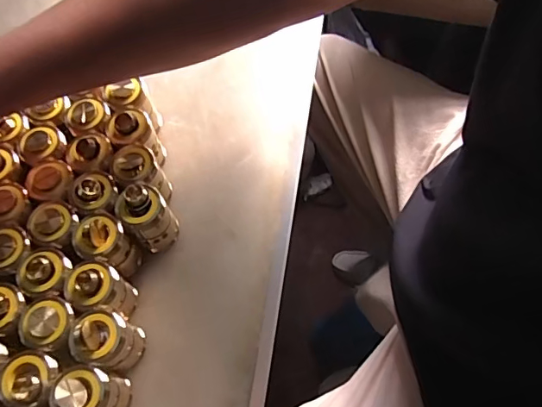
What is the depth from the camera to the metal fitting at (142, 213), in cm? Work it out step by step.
Edges: (125, 187), (170, 246)
Physical size across the view ~ 6.2 cm
Size in the image = sqrt((170 - 125)**2 + (246 - 187)**2) = 74 px
Focal length ~ 480 px
Distance from the camera = focal length * physical size / size in the image = 480 * 6.2 / 74 = 40.2 cm
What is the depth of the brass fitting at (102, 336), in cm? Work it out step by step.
Edges: (68, 340), (145, 340)
Physical size across the view ~ 5.9 cm
Size in the image = 145 - 68 = 77 px
Distance from the camera = focal length * physical size / size in the image = 480 * 5.9 / 77 = 36.8 cm
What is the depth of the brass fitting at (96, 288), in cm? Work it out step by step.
Edges: (63, 289), (137, 290)
Physical size across the view ~ 6.0 cm
Size in the image = sqrt((137 - 63)**2 + (290 - 289)**2) = 74 px
Distance from the camera = focal length * physical size / size in the image = 480 * 6.0 / 74 = 38.9 cm
